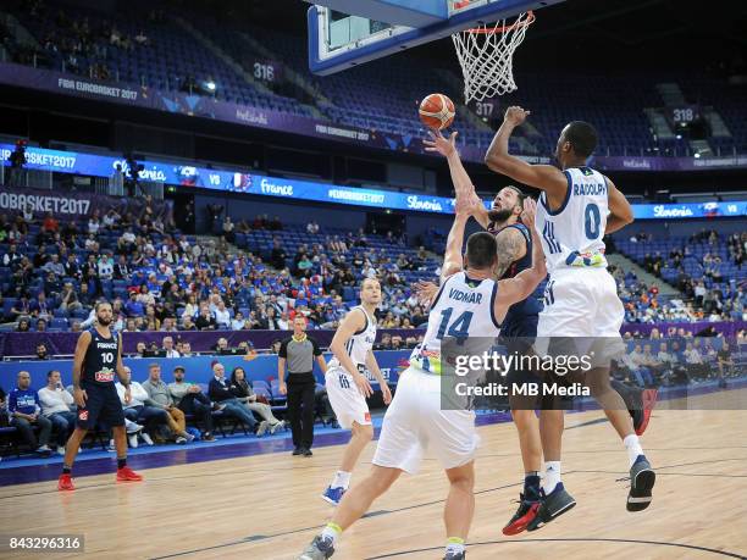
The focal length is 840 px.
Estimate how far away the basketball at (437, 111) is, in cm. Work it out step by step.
Edge pixels: (437, 92), (437, 130)
True size ≈ 26.9 cm
Size in the image = 130 − 92 = 38 px
Distance from the camera = focal length × true size / size in the image = 840 × 26.9 / 38 = 594.6 cm
